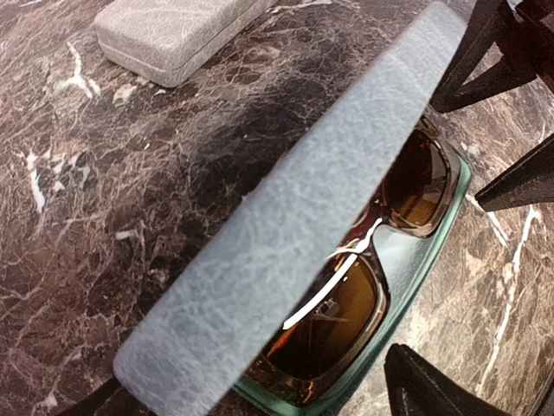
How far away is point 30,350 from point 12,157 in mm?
109

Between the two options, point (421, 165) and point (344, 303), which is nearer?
point (344, 303)

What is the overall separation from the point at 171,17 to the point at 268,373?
0.17 m

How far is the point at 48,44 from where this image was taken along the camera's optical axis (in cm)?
15.5

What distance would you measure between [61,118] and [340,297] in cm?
17.4

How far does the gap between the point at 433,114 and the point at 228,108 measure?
0.435ft

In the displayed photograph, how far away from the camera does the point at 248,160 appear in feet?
0.47

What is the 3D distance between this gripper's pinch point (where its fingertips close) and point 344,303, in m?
0.03

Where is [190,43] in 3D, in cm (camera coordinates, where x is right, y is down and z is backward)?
(-4.0, -8.2, -12.9)

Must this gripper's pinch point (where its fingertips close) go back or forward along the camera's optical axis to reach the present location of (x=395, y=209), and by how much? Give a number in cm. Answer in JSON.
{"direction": "forward", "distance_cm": 2.2}

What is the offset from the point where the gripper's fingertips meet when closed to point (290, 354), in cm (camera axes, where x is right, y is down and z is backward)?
(0.5, -0.3, -0.4)

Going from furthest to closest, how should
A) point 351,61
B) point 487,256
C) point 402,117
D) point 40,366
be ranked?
1. point 351,61
2. point 487,256
3. point 40,366
4. point 402,117

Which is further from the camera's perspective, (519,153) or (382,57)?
(519,153)

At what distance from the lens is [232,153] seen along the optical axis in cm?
14.4

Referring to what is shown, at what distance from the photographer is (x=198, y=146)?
14.3cm

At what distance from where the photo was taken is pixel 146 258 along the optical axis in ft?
0.41

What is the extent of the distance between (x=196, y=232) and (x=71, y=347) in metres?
0.08

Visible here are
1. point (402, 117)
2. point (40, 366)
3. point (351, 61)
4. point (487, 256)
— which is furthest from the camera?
point (351, 61)

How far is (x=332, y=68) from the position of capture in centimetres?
17.0

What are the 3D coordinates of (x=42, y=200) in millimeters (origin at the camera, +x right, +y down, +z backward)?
(-118, -4, -124)

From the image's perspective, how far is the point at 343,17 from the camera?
0.19m

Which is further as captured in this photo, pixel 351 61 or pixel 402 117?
pixel 351 61

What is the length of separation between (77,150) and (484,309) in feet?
0.80

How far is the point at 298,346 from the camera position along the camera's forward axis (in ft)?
0.32

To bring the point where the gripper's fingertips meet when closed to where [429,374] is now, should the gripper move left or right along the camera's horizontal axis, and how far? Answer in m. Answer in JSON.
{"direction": "right", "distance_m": 0.043}

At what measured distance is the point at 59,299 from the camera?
0.11m

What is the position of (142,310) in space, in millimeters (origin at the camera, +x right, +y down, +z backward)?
(-55, 44, -116)
